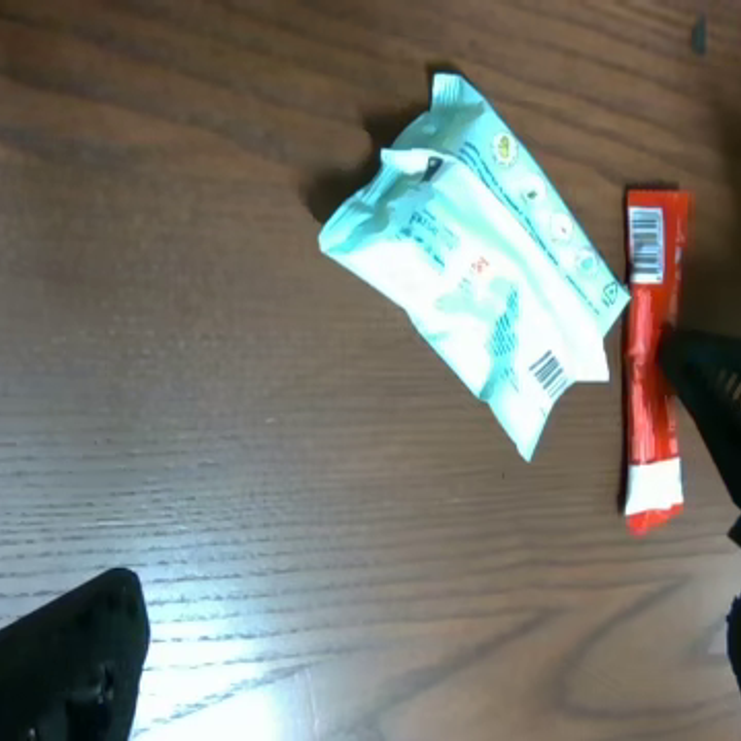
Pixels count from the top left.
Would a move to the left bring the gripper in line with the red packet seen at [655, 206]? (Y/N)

N

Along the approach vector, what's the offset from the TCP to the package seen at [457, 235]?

15.5cm

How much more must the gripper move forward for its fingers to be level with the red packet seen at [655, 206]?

22.9cm

